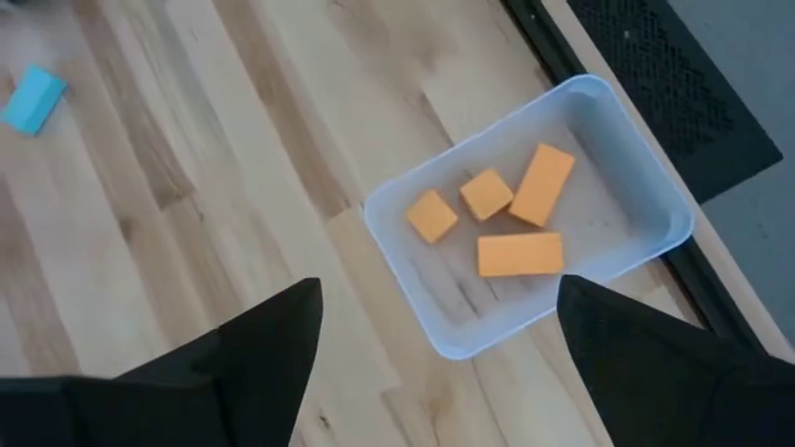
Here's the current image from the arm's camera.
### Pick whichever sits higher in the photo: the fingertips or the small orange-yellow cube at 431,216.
The small orange-yellow cube at 431,216.

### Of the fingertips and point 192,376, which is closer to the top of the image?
The fingertips.

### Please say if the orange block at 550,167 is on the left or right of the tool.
Right.

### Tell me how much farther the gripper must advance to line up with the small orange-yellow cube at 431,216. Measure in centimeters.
Approximately 19.5 centimeters.

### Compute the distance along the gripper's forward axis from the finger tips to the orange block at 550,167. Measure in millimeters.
Approximately 212 millimeters.

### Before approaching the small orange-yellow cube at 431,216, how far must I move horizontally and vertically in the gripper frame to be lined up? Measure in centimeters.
1.2 centimeters right, 4.6 centimeters down.

